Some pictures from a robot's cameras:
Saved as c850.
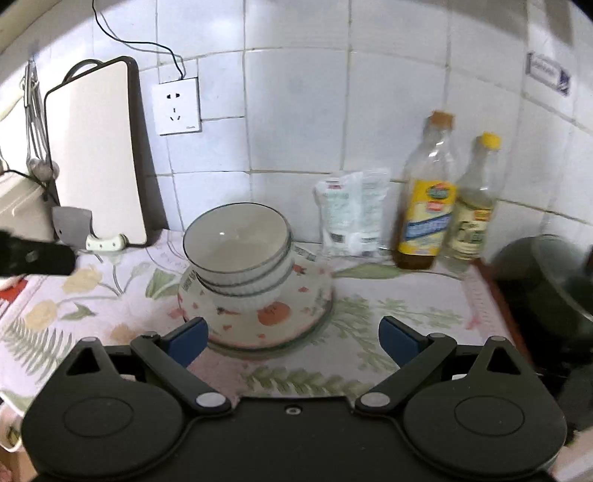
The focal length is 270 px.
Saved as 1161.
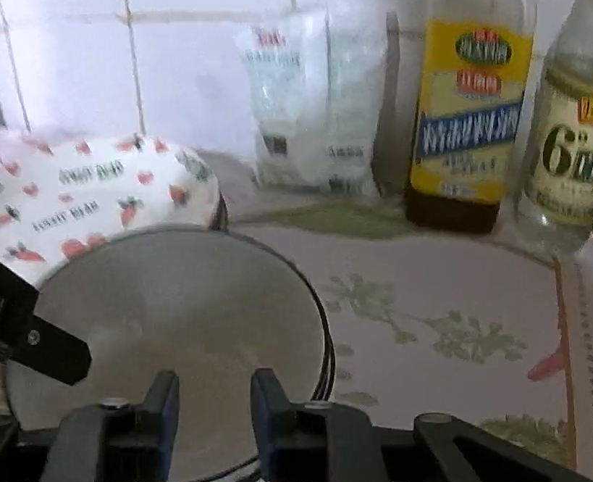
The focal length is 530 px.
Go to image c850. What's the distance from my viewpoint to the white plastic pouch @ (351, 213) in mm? 413 millimetres
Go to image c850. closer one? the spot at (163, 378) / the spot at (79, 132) the spot at (163, 378)
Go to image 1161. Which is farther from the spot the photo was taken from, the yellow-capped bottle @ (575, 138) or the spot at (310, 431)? the yellow-capped bottle @ (575, 138)
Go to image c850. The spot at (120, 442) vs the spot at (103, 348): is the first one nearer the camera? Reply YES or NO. YES
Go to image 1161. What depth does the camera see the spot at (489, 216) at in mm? 394 millimetres
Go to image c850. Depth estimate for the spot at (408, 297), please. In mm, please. 399 millimetres
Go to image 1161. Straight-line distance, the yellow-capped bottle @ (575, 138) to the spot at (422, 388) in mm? 199 millimetres
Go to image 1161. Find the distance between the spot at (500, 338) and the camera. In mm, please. 325 millimetres
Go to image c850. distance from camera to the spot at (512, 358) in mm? 60 millimetres
